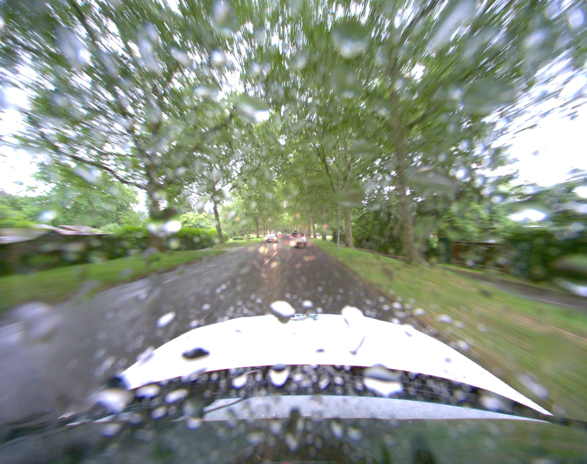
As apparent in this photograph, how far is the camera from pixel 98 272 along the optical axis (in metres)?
7.30

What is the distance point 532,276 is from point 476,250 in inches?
136

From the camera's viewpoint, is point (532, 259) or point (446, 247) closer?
point (532, 259)

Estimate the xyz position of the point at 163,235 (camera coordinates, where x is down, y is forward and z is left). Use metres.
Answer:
(0.35, 14.55, 8.86)

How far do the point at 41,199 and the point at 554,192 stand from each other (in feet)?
217

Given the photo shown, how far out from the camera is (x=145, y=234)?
22601 mm

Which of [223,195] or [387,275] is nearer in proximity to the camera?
[387,275]

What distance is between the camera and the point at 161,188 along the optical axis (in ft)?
47.7

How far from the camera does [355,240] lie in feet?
124

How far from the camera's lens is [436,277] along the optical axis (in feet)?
22.3

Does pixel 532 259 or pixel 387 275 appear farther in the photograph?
pixel 532 259

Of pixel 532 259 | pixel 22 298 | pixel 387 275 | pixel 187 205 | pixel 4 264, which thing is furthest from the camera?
pixel 187 205

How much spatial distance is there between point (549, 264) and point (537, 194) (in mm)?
4292

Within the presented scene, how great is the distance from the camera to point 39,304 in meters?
4.75

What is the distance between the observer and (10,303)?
4394 millimetres

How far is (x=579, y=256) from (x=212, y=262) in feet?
50.6

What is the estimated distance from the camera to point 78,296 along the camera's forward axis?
218 inches

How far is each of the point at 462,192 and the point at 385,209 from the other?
20.7 feet

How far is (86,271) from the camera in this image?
24.6ft

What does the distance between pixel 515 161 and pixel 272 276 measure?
10.0 m

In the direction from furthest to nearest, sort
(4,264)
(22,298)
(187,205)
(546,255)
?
1. (187,205)
2. (4,264)
3. (546,255)
4. (22,298)

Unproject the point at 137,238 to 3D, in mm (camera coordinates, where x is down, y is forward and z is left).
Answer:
(756, 22333, 16329)

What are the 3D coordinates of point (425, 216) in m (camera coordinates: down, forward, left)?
(-1.44, 21.89, -12.79)
